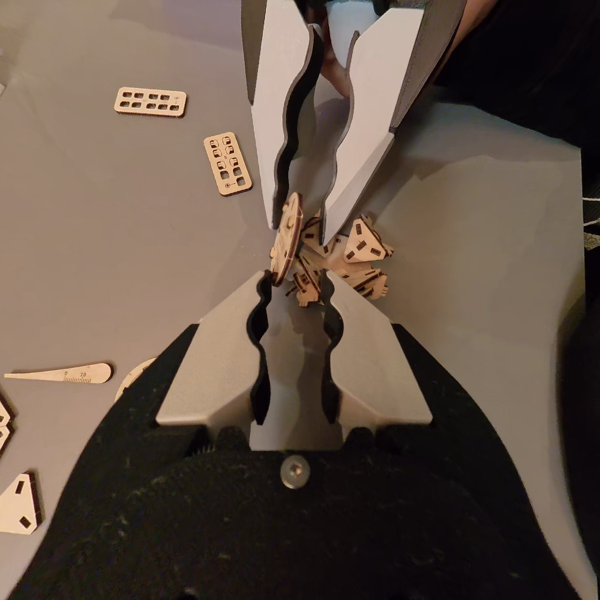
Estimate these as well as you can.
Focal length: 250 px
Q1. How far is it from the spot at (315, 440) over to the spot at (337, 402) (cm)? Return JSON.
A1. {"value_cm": 9.6}

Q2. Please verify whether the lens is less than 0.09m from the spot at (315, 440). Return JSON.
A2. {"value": false}

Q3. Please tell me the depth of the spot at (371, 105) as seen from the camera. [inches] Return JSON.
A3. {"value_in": 4.5}

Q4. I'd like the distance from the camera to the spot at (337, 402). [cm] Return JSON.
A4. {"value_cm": 7.2}

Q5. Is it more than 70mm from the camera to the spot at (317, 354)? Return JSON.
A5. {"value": true}

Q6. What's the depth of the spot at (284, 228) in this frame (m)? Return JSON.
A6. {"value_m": 0.141}

